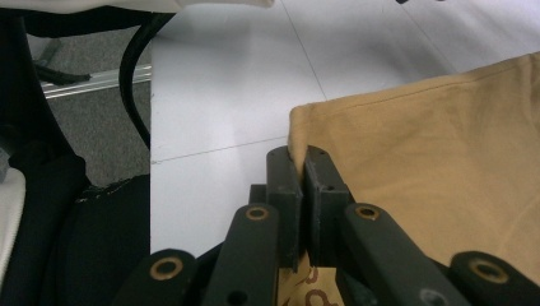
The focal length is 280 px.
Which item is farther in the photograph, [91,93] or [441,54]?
[91,93]

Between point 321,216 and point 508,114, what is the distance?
0.164 m

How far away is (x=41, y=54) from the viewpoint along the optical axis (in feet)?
3.694

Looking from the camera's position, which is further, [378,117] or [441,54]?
[441,54]

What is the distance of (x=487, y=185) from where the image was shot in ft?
0.447

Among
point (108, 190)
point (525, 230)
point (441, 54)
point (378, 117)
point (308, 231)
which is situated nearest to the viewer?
point (308, 231)

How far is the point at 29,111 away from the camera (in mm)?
258

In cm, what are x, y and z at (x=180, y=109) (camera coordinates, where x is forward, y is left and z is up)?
(17.0, 5.5, 2.7)

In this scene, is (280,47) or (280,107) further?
(280,47)

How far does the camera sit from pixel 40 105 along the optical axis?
25.9 cm

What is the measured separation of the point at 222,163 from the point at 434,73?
0.502ft

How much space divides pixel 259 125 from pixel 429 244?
10.3 cm

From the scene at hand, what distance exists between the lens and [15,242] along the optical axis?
0.190 metres

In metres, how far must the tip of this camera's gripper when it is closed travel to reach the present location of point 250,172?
0.040

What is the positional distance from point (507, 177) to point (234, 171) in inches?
5.48

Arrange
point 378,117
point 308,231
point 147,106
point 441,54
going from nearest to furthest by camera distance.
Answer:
1. point 308,231
2. point 378,117
3. point 441,54
4. point 147,106

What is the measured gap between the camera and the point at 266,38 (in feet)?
0.671

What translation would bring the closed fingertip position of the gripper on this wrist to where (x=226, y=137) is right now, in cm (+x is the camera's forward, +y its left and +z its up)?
(4.7, 3.4, 1.5)

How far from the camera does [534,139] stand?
15.7cm

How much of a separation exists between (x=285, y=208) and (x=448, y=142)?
0.129 m

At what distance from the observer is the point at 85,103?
3.355 feet

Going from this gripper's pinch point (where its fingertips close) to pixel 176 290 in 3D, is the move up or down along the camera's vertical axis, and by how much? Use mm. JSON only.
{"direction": "down", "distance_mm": 19}

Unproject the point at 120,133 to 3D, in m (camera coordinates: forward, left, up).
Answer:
(0.959, 0.519, 0.067)

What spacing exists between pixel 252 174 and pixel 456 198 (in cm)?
10.0

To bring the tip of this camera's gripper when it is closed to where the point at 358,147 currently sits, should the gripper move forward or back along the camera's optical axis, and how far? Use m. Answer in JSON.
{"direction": "forward", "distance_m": 0.041}

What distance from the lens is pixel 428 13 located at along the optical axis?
21.9cm

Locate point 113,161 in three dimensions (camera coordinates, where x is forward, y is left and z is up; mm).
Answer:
(905, 511, -29)
